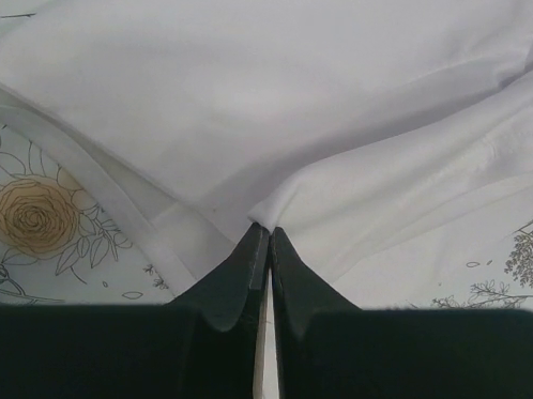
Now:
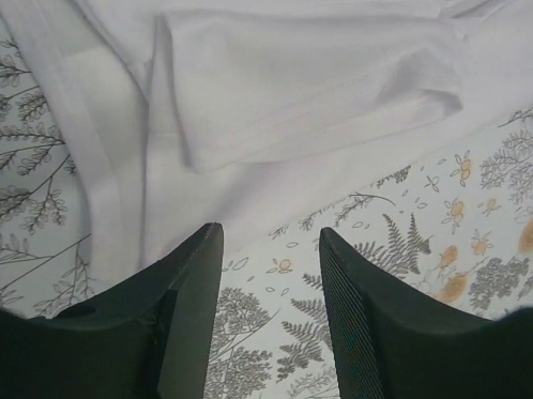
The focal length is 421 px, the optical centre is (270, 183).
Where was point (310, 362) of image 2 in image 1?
out of view
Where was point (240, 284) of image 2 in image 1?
hidden
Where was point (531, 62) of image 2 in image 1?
out of view
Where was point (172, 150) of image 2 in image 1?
hidden
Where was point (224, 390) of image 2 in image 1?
out of view
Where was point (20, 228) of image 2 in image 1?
hidden
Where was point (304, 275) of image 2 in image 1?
hidden
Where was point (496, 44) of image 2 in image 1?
out of view
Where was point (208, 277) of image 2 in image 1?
on the gripper
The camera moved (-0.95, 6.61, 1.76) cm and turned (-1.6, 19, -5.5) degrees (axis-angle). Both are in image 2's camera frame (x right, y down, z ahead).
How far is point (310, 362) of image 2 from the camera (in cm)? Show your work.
In image 1: out of view, so can't triangulate
Depth ~ 31.6 cm
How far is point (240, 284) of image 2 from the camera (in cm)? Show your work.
In image 1: hidden, so can't triangulate
Depth ~ 26.0 cm
